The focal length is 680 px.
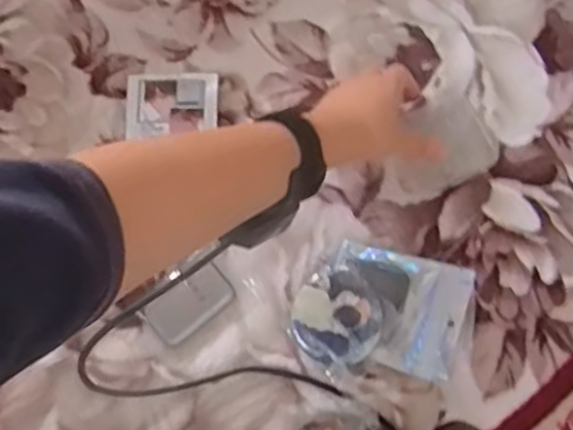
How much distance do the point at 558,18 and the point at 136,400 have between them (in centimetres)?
50.4

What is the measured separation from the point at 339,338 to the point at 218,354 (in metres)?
0.098

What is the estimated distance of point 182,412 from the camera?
544mm

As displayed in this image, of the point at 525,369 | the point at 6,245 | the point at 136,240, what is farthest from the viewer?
the point at 525,369

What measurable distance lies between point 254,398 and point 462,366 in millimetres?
166

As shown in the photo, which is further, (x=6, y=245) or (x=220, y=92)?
(x=220, y=92)

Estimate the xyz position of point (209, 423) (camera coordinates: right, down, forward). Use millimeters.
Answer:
(-60, 163, 543)

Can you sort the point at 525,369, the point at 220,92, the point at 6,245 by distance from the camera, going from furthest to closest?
the point at 220,92 > the point at 525,369 > the point at 6,245

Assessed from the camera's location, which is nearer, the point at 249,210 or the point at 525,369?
the point at 249,210

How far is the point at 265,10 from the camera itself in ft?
2.086

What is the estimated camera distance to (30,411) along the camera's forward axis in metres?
0.545

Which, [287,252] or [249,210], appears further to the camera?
[287,252]

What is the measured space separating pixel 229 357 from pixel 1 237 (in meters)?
0.317

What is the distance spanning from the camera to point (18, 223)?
0.891 ft

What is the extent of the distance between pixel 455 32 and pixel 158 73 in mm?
280

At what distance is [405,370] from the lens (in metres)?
0.538

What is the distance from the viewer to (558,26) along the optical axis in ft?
2.050

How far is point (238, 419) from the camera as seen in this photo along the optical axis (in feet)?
1.784

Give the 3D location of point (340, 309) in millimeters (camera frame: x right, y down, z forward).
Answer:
(44, 76, 549)

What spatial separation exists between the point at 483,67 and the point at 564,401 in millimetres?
298

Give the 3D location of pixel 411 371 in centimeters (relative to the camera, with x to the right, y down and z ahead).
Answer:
(9.8, 12.2, 53.6)

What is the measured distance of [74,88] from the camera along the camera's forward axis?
60.2 cm

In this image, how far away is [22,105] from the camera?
0.595 metres
